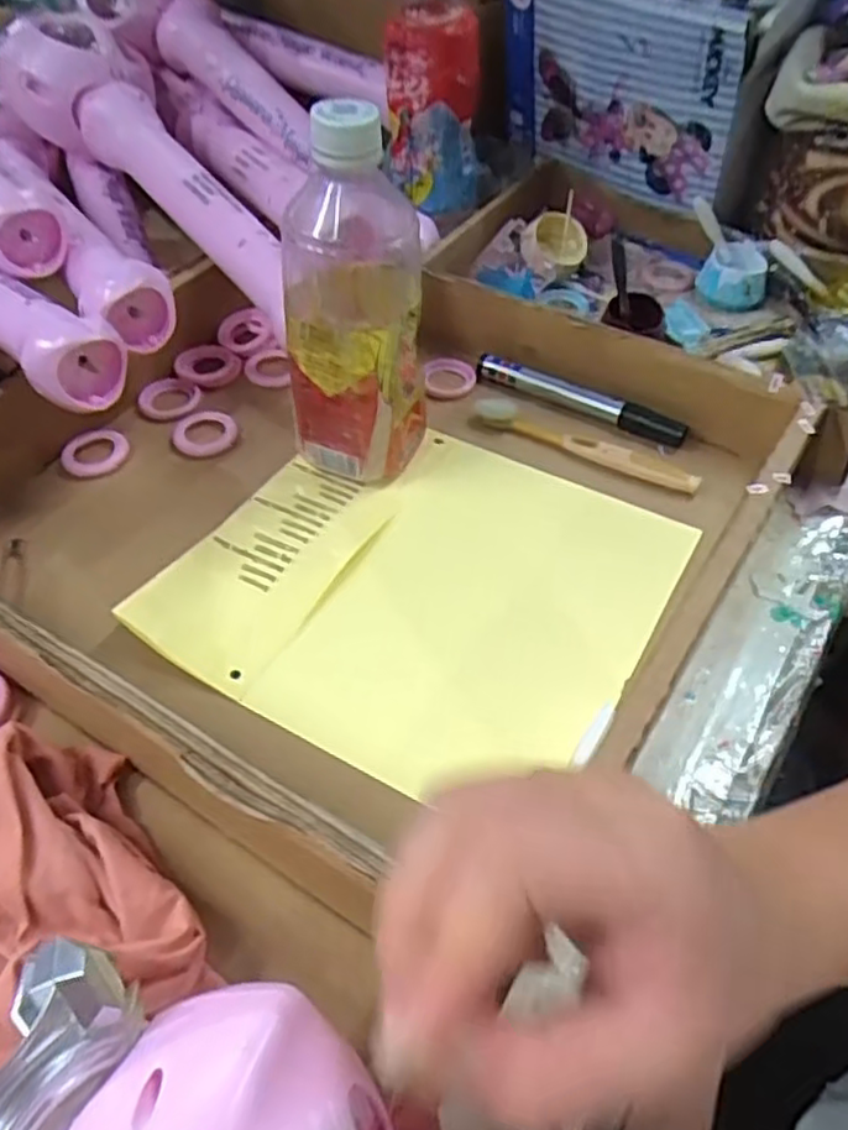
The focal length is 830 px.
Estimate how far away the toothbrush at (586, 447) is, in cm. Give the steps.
Opposite edges: (473, 406), (700, 485)
Physical span across the view ≈ 14.1 cm
Span in pixels = √((700 − 473)² + (485 − 406)²) = 240 px
Distance = focal length × physical span / span in pixels = 830 × 14.1 / 240 = 48.8 cm
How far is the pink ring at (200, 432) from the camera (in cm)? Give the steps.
Opposite edges: (171, 435), (238, 435)
Physical span across the view ≈ 4.0 cm
Span in pixels = 238 − 171 = 67 px
Distance = focal length × physical span / span in pixels = 830 × 4.0 / 67 = 49.6 cm
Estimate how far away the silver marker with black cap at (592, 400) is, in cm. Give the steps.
Opposite edges: (477, 363), (686, 438)
Physical span across the view ≈ 13.6 cm
Span in pixels = √((686 − 477)² + (438 − 363)²) = 222 px
Distance = focal length × physical span / span in pixels = 830 × 13.6 / 222 = 50.8 cm
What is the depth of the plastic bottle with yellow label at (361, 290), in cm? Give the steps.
Opposite edges: (347, 98), (357, 481)
Physical span across the view ≈ 19.3 cm
Span in pixels = √((357 − 347)² + (481 − 98)²) = 383 px
Distance = focal length × physical span / span in pixels = 830 × 19.3 / 383 = 41.8 cm
